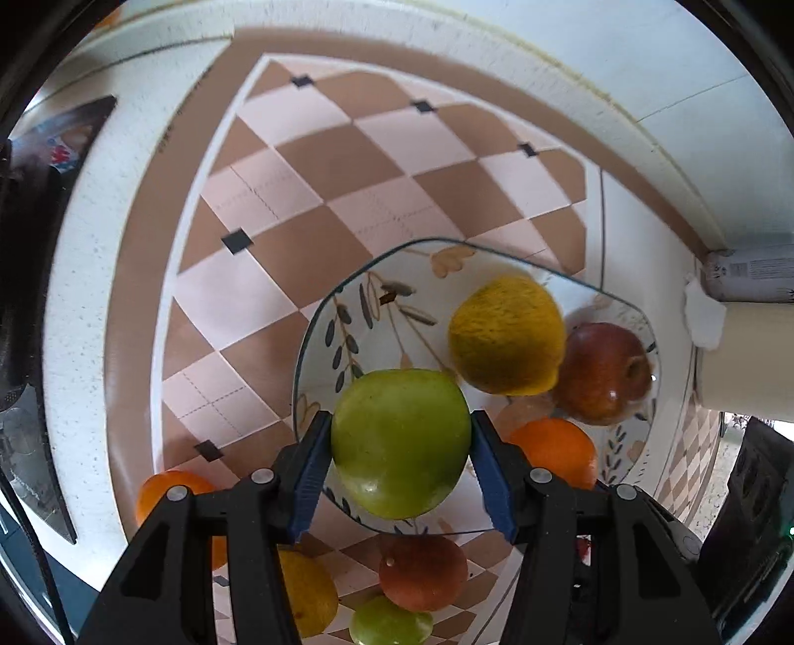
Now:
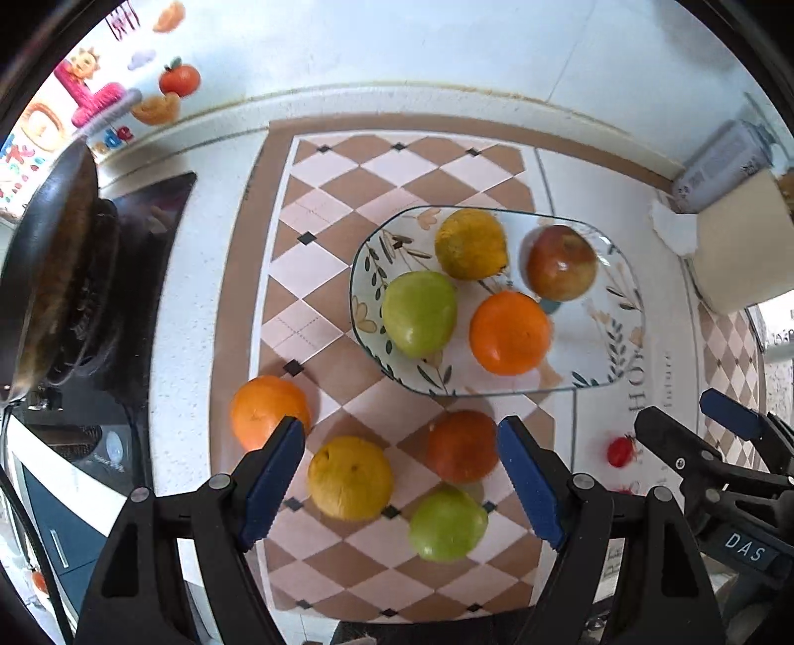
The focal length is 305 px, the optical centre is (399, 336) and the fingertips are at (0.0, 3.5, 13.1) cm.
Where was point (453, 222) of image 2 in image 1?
[504, 314]
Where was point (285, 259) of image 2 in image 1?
[199, 273]
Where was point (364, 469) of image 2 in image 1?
[307, 610]
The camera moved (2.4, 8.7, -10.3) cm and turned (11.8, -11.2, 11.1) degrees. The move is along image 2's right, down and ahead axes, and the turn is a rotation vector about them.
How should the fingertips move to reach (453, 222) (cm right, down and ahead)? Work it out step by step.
In image 1: (504, 314)
Lens distortion: small
With the camera's turn undone = (504, 314) rotated by (-11.8, 11.2, -11.1) degrees = (575, 350)
Shift in y = 350 - 222 = 128 px
Pixels from centre = 350 - 336 = 14 px
Depth = (focal length · move down - pixels from centre · move ahead) / shift = (305 · 8.7 - 14 · (-10.3)) / 128 = (2653.5 - (-144.2)) / 128 = 2797.7 / 128 = 21.9 cm
Right of the camera ≈ 4.1 cm
Down from the camera ≈ -8.8 cm
Offset = (right, down, depth) - fingertips = (4.1, -8.8, 21.9) - (0.0, 3.5, 13.1) = (4.1, -12.3, 8.8) cm
Between the fingers? no
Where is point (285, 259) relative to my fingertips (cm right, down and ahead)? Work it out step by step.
In image 1: (199, 273)
Lens distortion: noticeable, but triangulation still works here
With the camera's turn undone = (199, 273) rotated by (-11.8, 11.2, -11.1) degrees = (275, 369)
Shift in y = 369 - 259 = 110 px
Pixels from centre = 369 - 336 = 33 px
Depth = (focal length · move down - pixels from centre · move ahead) / shift = (305 · 8.7 - 33 · (-10.3)) / 110 = (2653.5 - (-339.9)) / 110 = 2993.4 / 110 = 27.2 cm
Right of the camera ≈ -11.0 cm
Down from the camera ≈ -7.5 cm
Offset = (right, down, depth) - fingertips = (-11.0, -7.5, 27.2) - (0.0, 3.5, 13.1) = (-11.0, -11.0, 14.1) cm
Between the fingers? no
